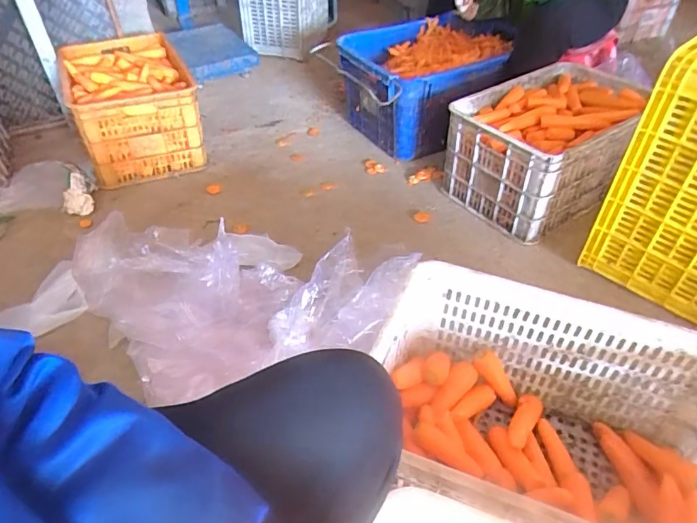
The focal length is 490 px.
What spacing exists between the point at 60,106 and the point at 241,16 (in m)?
1.124

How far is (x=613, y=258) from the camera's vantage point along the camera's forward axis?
3.702ft

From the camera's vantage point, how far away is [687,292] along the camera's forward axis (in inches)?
40.92

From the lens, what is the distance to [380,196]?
56.45 inches

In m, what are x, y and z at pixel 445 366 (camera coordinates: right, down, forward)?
(0.176, 0.190, 0.880)

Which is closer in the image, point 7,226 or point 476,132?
point 476,132

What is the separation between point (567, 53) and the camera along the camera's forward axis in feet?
4.854

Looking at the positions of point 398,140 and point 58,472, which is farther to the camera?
point 398,140

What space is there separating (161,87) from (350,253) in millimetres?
947

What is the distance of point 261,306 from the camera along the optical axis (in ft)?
2.989

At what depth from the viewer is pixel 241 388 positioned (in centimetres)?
43.9

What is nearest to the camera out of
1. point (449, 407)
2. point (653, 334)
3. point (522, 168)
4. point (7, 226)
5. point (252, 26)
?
point (653, 334)

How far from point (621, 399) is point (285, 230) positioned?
0.847m

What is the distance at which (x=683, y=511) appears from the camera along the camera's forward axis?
67.2 centimetres

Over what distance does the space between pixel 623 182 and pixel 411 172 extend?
0.630 metres

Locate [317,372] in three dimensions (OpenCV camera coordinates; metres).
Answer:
(-0.029, 0.101, 0.445)

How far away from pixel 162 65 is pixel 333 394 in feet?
4.952

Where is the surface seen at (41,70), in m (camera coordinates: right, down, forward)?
(-1.044, -0.648, 1.656)

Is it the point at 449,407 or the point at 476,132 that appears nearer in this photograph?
the point at 449,407

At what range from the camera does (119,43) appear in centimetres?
168.3

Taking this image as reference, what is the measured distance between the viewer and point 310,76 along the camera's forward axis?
70.26 inches

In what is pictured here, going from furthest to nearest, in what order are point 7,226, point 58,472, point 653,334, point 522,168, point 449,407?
point 7,226
point 522,168
point 449,407
point 653,334
point 58,472

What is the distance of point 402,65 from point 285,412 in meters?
1.295
